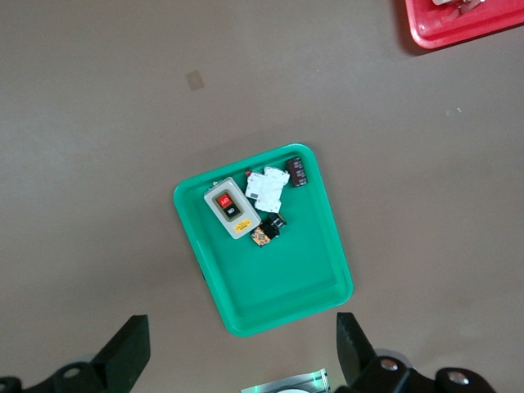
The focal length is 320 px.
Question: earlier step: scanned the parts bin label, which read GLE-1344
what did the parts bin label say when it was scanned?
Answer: the parts bin label said GLE-1344.

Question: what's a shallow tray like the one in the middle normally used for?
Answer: holding or carrying small items

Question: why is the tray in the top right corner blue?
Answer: it's not blue, it's red

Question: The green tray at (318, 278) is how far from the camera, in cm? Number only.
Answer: 63.0

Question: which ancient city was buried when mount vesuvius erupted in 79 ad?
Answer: pompeii

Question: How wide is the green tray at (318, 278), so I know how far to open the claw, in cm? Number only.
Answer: 25.8

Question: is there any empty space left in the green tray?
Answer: yes, most of the lower part of it is empty.

